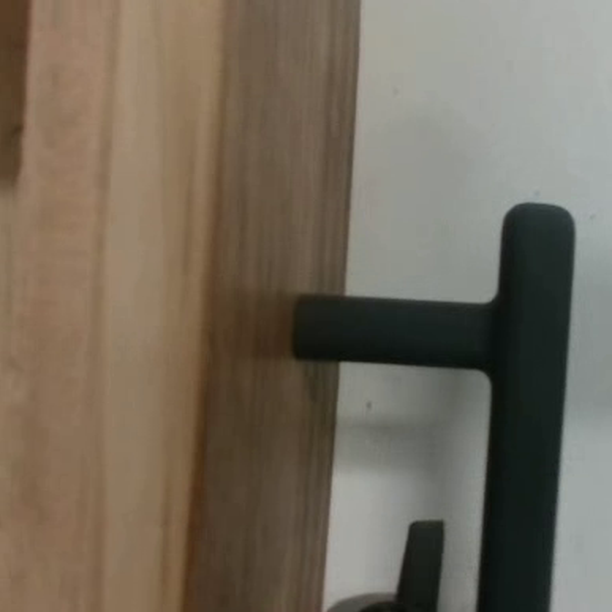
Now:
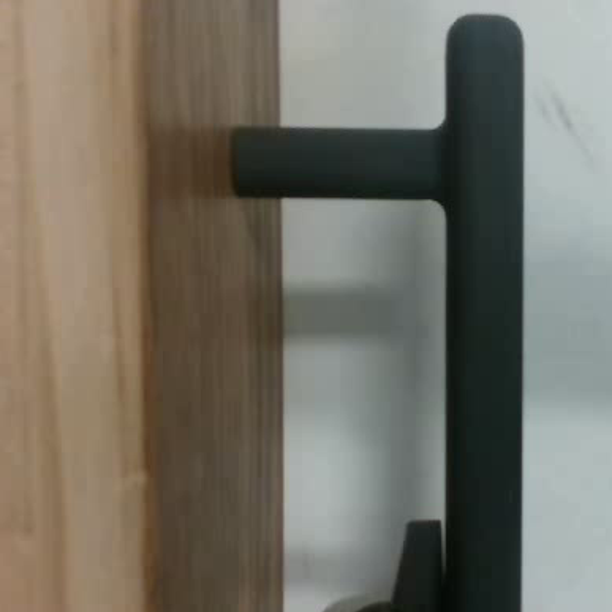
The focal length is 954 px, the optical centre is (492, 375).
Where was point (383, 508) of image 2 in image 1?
out of view
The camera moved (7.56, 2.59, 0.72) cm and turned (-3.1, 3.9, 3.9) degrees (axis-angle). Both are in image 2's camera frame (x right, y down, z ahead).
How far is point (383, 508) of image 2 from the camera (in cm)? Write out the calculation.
Match in image 1: out of view, so can't triangulate
Estimated depth ≈ 26.4 cm
